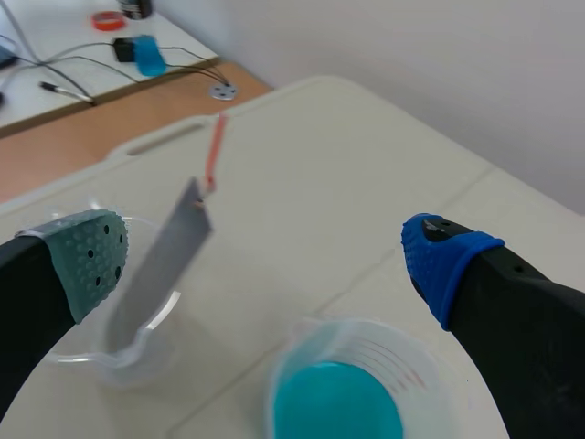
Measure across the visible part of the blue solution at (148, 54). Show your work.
Actual span ≈ 6.1 cm
Edges: (135, 60), (159, 51)
Span in the image = √((159 − 135)² + (60 − 51)²) = 26 px
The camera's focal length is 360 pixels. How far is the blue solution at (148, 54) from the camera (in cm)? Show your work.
Distance from the camera = focal length × actual span / span in the image = 360 × 6.1 / 26 = 84.5 cm
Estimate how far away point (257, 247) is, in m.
0.326
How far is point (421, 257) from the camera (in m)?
0.107
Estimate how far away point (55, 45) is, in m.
0.916
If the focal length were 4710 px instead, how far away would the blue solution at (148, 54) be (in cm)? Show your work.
Distance from the camera = focal length × actual span / span in the image = 4710 × 6.1 / 26 = 1105.0 cm
